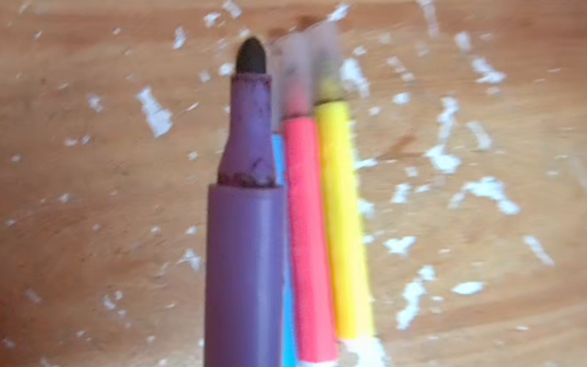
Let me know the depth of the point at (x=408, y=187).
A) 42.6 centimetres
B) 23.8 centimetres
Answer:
B
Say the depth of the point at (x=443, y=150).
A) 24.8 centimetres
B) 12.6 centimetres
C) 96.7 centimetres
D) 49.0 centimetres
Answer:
A
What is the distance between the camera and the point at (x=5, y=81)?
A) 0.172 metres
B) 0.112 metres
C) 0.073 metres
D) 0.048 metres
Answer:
A
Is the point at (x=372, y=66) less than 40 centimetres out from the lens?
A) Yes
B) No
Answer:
A
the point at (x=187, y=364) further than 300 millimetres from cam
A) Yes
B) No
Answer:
B
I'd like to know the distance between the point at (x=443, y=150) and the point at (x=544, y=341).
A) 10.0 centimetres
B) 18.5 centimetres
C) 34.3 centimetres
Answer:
A
